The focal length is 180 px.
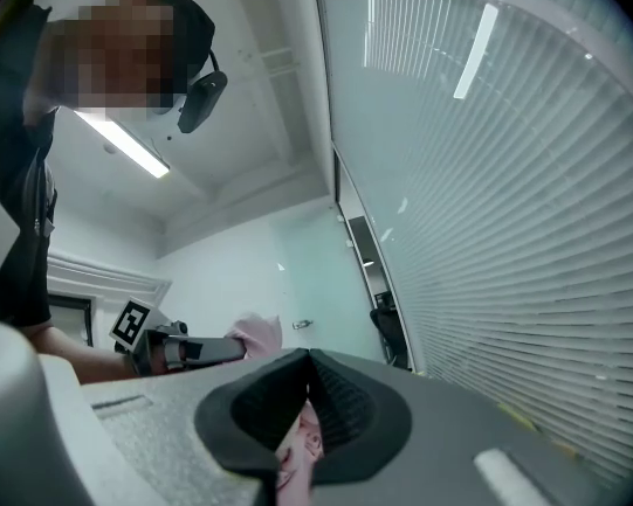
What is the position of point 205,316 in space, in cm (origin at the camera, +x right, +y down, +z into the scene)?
(-161.1, 90.8, 219.8)

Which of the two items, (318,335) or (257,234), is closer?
(318,335)

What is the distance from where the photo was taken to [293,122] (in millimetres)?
2287

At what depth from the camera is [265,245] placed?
2.345 meters

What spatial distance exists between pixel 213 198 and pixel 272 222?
1.387 meters

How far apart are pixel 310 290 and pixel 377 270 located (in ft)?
2.852

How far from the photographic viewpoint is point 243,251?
7.780 feet

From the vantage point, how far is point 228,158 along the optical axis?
2447 millimetres

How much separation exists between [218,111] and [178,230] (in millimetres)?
2177

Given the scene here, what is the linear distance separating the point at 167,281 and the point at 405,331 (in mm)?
3319

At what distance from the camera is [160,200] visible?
247.7 cm

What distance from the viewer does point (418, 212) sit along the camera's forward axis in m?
0.612

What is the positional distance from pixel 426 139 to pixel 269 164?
9.622 feet

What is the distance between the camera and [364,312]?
76.18 inches

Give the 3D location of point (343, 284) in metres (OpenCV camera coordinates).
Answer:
(0.321, 0.373, 2.058)

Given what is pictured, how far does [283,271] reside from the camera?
2206 millimetres

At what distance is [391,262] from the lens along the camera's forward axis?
0.988 meters

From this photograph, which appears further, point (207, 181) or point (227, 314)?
point (207, 181)

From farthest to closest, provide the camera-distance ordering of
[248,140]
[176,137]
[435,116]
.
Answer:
[248,140], [176,137], [435,116]

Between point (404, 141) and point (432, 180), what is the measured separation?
0.186 m

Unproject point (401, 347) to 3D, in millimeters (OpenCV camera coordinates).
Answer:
(740, 804, 1319)

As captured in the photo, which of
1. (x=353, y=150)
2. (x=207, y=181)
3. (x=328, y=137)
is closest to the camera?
(x=353, y=150)

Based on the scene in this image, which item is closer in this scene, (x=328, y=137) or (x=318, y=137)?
(x=328, y=137)
